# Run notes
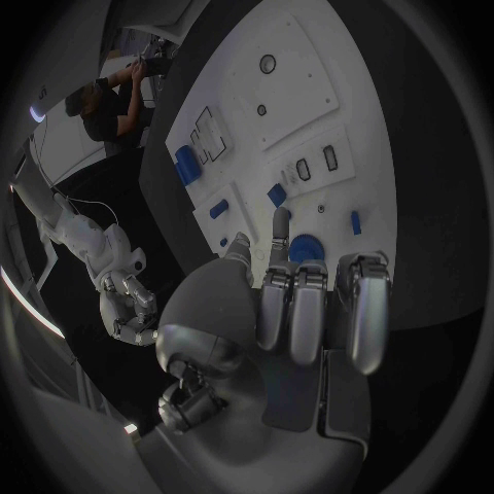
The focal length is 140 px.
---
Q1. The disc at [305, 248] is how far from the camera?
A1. Somewhere near 21.0 centimetres.

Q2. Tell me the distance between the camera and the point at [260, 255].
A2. About 29.3 centimetres from the camera.

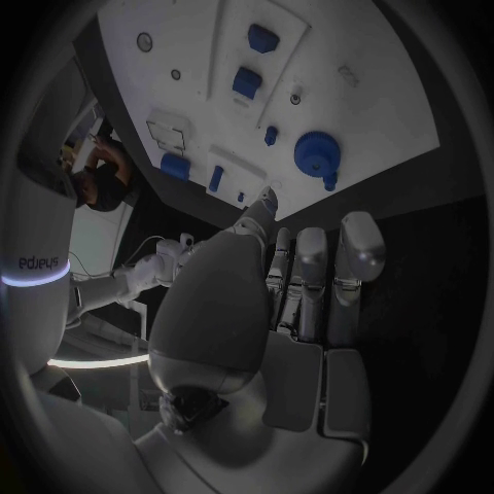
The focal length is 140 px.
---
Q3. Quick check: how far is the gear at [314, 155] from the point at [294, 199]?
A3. The distance is about 13.9 centimetres.

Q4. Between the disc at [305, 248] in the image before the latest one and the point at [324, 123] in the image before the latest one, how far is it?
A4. Straight line: 14.4 centimetres.

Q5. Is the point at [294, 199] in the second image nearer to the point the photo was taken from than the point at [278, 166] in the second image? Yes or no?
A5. no

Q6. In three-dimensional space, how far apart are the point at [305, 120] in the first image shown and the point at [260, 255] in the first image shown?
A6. Best guess: 21.4 centimetres.

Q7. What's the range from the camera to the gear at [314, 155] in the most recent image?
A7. Roughly 14.5 centimetres from the viewpoint.

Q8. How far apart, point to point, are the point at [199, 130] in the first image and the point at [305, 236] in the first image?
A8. Just about 22.9 centimetres.

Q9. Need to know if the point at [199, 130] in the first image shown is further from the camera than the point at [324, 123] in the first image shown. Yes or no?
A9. yes

